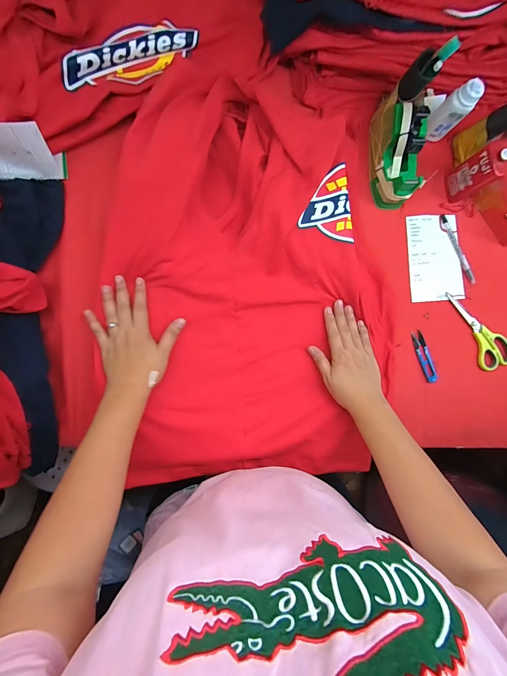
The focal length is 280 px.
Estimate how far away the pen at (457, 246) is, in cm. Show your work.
Edge pixels: (440, 215), (474, 283)
Actual span across the line of sight ≈ 14.9 cm
Span in the image = √((474 - 440)² + (283 - 215)²) = 76 px
Distance from the camera = focal length × actual span / span in the image = 280 × 14.9 / 76 = 54.9 cm
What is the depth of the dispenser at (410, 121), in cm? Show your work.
Edge pixels: (429, 48), (386, 210)
Actual span across the line of sight ≈ 27.6 cm
Span in the image = √((429 - 386)² + (210 - 48)²) = 168 px
Distance from the camera = focal length × actual span / span in the image = 280 × 27.6 / 168 = 46.0 cm
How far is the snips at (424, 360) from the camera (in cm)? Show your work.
Edge pixels: (415, 332), (433, 383)
Actual span across the line of sight ≈ 10.5 cm
Span in the image = √((433 - 415)² + (383 - 332)²) = 54 px
Distance from the camera = focal length × actual span / span in the image = 280 × 10.5 / 54 = 54.4 cm
